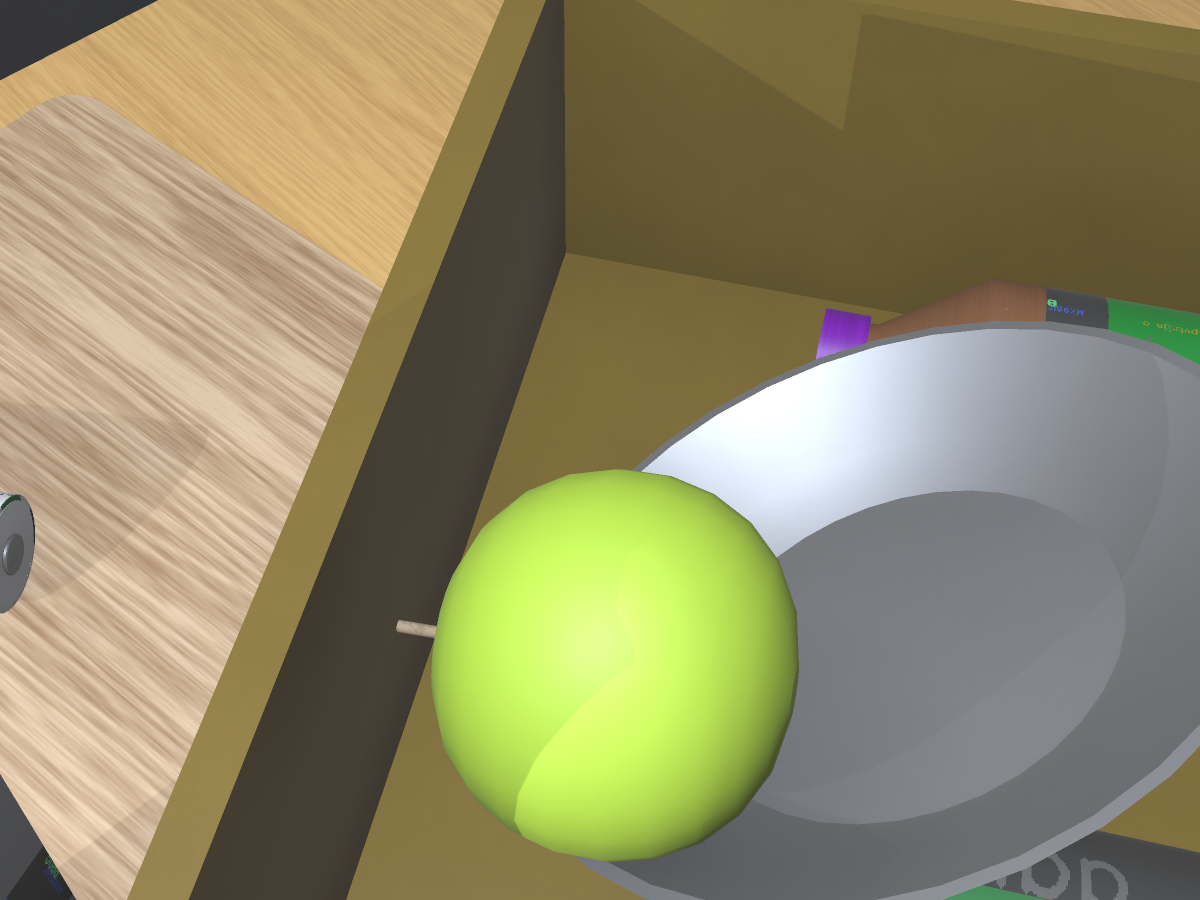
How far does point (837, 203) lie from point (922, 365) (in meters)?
0.11

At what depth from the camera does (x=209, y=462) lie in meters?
0.51

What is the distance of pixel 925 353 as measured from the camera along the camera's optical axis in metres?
0.42

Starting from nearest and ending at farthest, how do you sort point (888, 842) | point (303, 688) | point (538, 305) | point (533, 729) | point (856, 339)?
1. point (533, 729)
2. point (888, 842)
3. point (303, 688)
4. point (856, 339)
5. point (538, 305)

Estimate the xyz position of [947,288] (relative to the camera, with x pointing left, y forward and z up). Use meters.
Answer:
(-0.108, 0.530, 0.050)

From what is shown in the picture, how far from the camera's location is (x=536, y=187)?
489 millimetres

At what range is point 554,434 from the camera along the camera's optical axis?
0.51 metres

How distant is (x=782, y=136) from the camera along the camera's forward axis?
0.50m

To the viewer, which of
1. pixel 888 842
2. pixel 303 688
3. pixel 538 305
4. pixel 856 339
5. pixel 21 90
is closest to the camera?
pixel 888 842

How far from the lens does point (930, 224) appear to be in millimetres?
510

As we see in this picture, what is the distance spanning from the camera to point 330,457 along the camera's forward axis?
0.36 meters

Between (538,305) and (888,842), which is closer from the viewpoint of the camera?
(888,842)

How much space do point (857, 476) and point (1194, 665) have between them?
0.11 meters

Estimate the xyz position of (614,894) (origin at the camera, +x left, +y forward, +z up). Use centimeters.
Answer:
(-0.4, 42.7, -11.1)

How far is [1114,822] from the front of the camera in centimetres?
44.0

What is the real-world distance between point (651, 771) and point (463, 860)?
0.15m

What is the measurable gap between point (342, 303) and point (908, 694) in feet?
0.84

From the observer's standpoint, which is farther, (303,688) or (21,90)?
(21,90)

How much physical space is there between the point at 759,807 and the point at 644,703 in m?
0.07

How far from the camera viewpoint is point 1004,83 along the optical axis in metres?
0.46

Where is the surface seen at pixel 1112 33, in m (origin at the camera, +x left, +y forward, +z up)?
(-0.134, 0.447, 0.109)

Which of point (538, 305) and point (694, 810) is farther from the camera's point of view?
point (538, 305)

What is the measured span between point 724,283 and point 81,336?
0.670ft
